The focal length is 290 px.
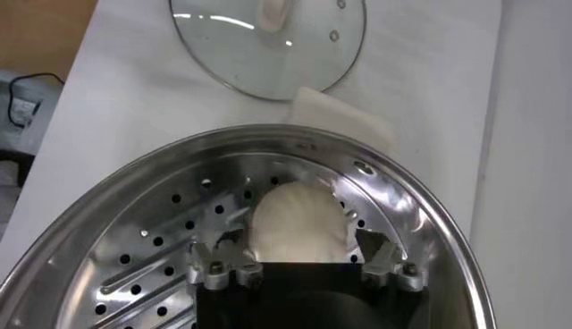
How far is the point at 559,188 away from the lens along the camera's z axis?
0.365 metres

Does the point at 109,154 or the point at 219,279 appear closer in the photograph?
the point at 219,279

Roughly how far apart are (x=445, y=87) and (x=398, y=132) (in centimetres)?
12.2

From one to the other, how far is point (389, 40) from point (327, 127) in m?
0.330

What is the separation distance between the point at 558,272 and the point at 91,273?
48.2 centimetres

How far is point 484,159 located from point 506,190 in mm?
66

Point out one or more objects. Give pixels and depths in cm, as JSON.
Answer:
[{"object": "steamed baozi", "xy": [297, 223], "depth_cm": 23.0}]

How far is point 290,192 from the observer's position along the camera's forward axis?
9.39 inches

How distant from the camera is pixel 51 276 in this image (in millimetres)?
163

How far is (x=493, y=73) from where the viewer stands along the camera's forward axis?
1.642 ft

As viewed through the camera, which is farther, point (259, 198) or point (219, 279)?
point (259, 198)

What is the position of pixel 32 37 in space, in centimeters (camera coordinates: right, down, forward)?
(-86.0, -42.8, 97.5)

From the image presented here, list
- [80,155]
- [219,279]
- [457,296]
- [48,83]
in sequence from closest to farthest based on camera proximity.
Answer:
[219,279], [457,296], [80,155], [48,83]

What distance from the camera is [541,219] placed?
375 millimetres

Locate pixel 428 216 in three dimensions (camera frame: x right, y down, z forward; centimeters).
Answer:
(9.6, 3.5, 20.2)

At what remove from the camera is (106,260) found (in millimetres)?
201

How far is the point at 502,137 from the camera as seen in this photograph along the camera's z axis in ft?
1.505

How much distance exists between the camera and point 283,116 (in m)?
0.404
